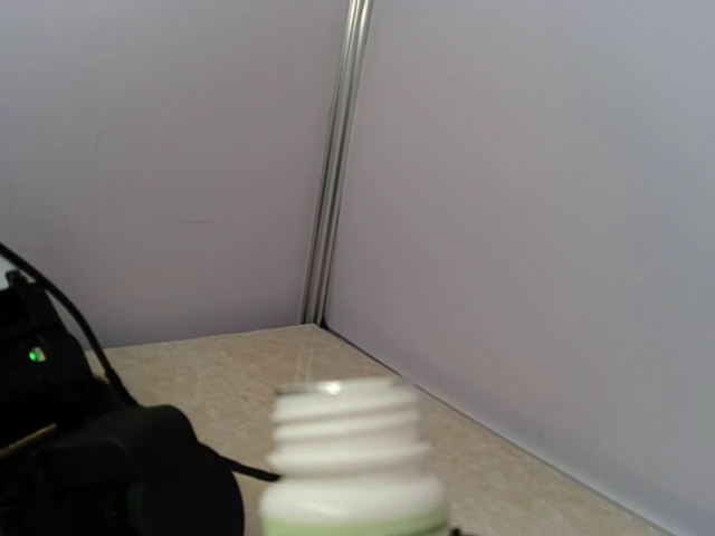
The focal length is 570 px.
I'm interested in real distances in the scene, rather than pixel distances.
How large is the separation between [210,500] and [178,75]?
2.331 ft

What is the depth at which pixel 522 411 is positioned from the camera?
0.739m

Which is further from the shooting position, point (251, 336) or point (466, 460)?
point (251, 336)

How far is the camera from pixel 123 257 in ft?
2.671

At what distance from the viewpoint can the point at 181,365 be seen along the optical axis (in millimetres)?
781

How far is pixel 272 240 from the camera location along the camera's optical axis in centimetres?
98.5

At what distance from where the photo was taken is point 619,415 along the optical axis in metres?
0.632

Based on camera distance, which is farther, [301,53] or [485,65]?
[301,53]

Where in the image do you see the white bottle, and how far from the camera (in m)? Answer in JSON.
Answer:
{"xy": [352, 448], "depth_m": 0.083}

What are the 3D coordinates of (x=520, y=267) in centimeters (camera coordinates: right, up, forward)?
(22.2, 0.1, 73.7)

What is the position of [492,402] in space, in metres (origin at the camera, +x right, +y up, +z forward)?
(0.197, -0.188, 0.777)

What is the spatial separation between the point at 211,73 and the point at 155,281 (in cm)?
33.1

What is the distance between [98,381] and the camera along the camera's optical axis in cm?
27.6

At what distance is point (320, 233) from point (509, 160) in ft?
1.327

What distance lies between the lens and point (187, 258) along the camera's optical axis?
88.7cm

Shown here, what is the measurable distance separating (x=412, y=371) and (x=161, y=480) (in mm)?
725

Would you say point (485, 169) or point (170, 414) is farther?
point (485, 169)

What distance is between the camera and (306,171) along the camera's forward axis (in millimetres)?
988
